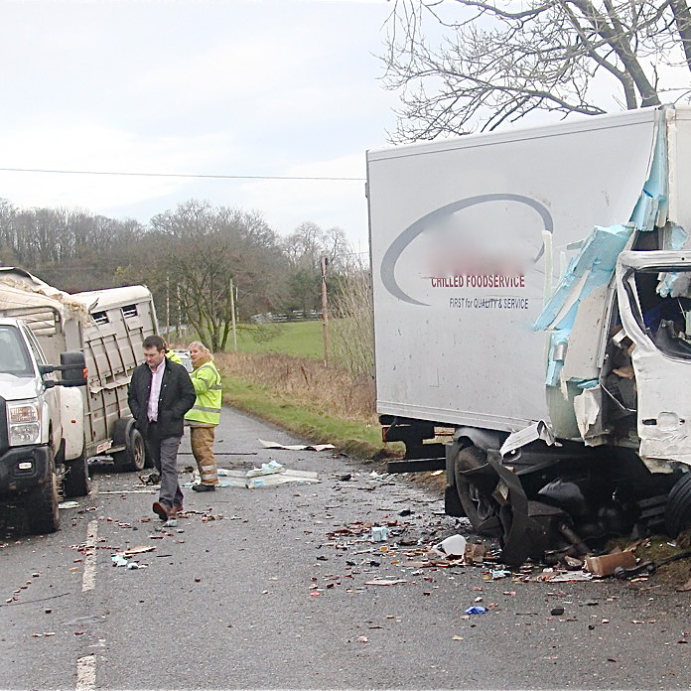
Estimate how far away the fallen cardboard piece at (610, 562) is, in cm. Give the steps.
Edges: (584, 568), (636, 558)
True size: about 37.8 cm
Apparent size = sqrt((636 - 584)^2 + (568 - 558)^2) = 53 px
Focal length: about 1210 px
Depth = focal length * true size / apparent size = 1210 * 37.8 / 53 = 863.0 cm
